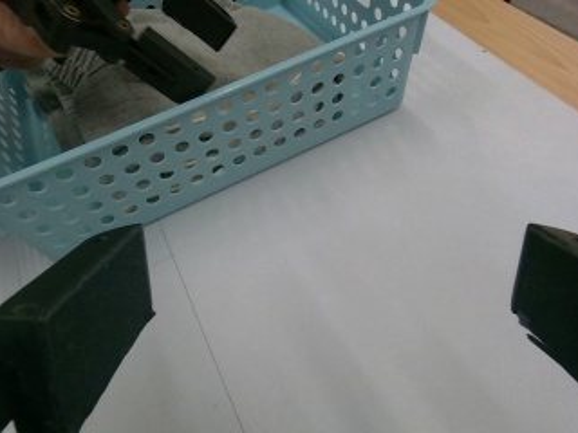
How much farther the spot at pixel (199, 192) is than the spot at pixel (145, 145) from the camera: 2 in.
